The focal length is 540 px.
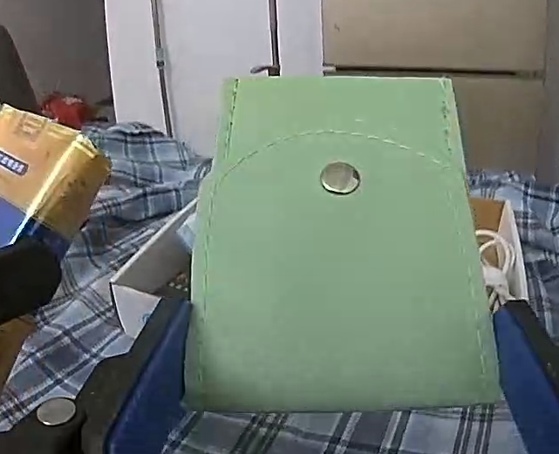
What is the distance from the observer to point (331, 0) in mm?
1145

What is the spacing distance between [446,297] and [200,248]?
0.058m

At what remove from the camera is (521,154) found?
1178mm

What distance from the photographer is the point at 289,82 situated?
0.151 m

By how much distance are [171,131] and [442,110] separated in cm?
190.7

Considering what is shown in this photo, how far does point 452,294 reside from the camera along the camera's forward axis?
11.7 cm

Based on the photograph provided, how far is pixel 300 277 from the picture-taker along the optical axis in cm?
12.2

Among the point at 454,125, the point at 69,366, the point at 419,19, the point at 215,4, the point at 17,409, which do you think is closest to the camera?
the point at 454,125

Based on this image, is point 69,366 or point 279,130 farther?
point 69,366

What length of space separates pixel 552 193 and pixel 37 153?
42.0cm

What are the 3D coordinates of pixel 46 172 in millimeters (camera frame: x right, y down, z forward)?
(-64, -13, 138)

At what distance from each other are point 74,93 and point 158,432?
373.2 cm

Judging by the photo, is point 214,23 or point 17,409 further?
point 214,23

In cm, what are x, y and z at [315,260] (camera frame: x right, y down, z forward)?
(0.8, 0.8, 12.4)

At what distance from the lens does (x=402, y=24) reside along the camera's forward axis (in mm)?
1124

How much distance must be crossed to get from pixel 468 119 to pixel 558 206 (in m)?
0.819

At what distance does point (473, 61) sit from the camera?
3.665 feet

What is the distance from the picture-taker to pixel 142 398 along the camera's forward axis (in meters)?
0.086

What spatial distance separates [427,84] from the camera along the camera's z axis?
0.147 m

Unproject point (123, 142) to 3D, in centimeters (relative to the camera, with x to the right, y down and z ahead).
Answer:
(-18.2, -9.4, 59.7)

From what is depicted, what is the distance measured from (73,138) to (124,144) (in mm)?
479

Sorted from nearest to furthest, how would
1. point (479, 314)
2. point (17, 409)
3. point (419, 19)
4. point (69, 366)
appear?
1. point (479, 314)
2. point (17, 409)
3. point (69, 366)
4. point (419, 19)

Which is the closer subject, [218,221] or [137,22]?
[218,221]
